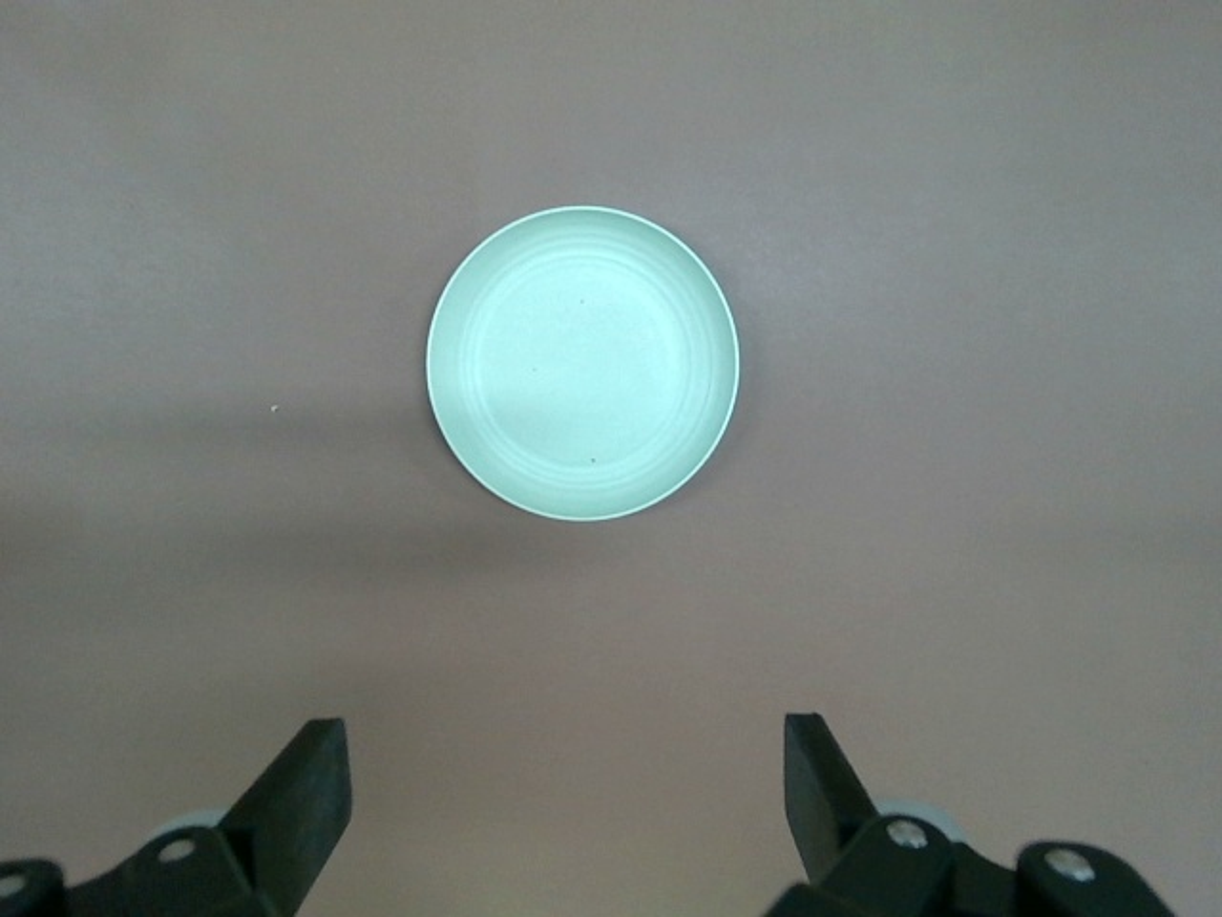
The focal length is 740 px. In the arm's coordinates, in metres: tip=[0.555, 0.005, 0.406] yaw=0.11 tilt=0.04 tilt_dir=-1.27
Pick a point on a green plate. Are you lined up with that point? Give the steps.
Green plate: at (583, 344)
Where the gripper would land: (591, 457)
Error right in the image ≈ -0.005 m
Error up in the image ≈ 0.084 m
Image right, in the arm's axes = (cos(yaw), sin(yaw)) = (cos(0.11), sin(0.11)) = (0.994, 0.110)
Image up, in the arm's axes = (-sin(yaw), cos(yaw)) = (-0.110, 0.994)
Move = error right * image right + error up * image up = -0.005 * (0.994, 0.110) + 0.084 * (-0.110, 0.994) = (-0.014, 0.083) m
Target = tip + move = (0.555, 0.005) + (-0.014, 0.083) = (0.541, 0.088) m
Distance to move = sqrt((-0.014)^2 + 0.083^2) = 0.084 m
Lined up (within 0.02 m)? 0.084 >= 0.02, so no
